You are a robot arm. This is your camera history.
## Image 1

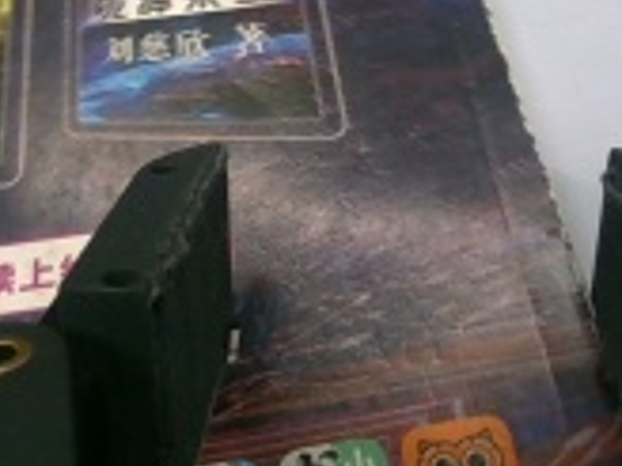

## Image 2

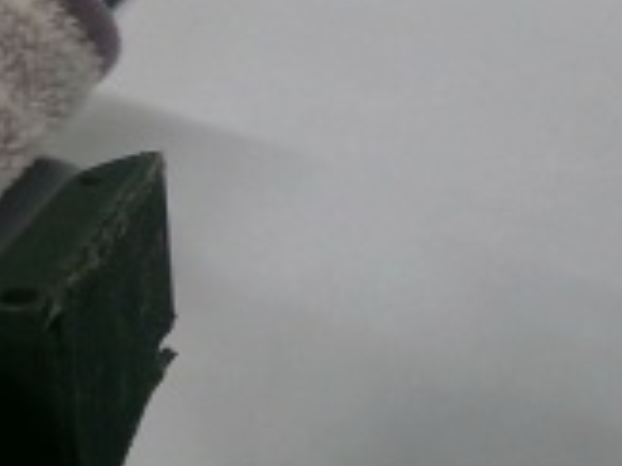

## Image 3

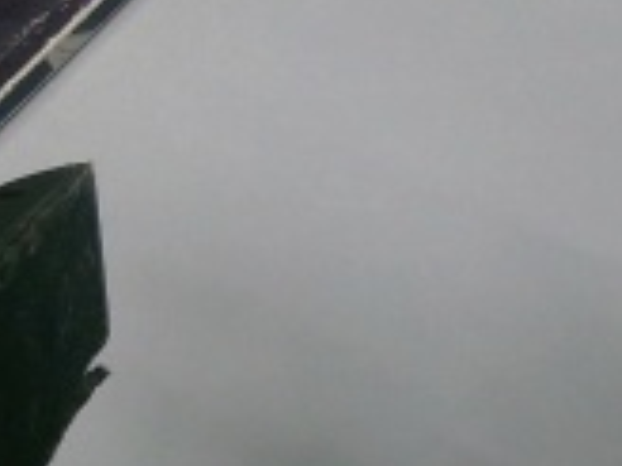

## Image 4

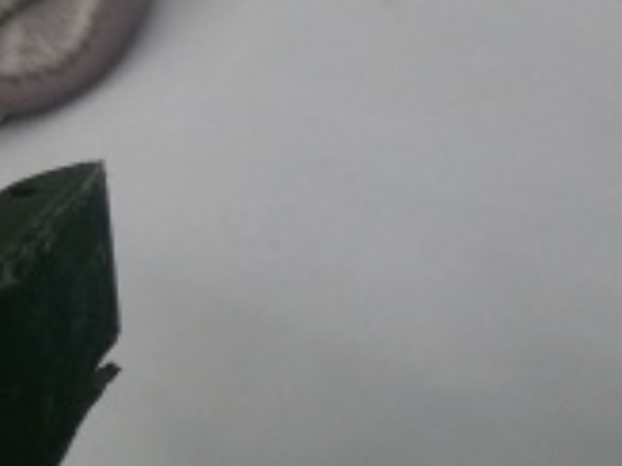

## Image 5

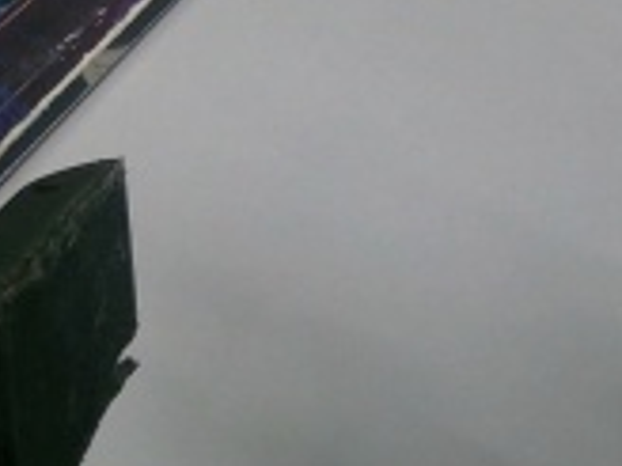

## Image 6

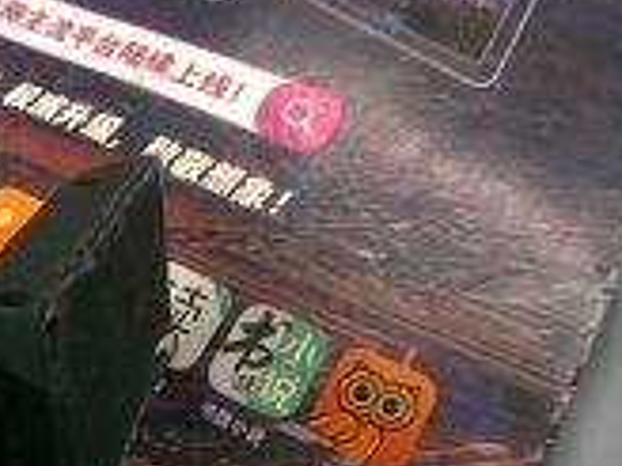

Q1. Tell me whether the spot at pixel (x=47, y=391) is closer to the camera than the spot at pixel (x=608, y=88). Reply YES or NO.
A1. YES.

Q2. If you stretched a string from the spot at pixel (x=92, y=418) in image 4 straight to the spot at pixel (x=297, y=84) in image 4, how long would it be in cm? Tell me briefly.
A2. Somewhere around 8.9 centimeters.

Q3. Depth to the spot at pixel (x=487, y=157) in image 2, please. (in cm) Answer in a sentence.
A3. The camera is 17.5 centimeters from the spot at pixel (x=487, y=157) in image 2.

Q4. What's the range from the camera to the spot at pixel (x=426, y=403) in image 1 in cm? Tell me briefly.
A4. Approximately 10.4 centimeters.

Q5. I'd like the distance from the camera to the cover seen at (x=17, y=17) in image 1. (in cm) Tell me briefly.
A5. About 12.9 centimeters.

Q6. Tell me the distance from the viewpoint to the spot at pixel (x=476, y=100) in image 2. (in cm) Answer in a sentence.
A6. It's 18.6 centimeters away.

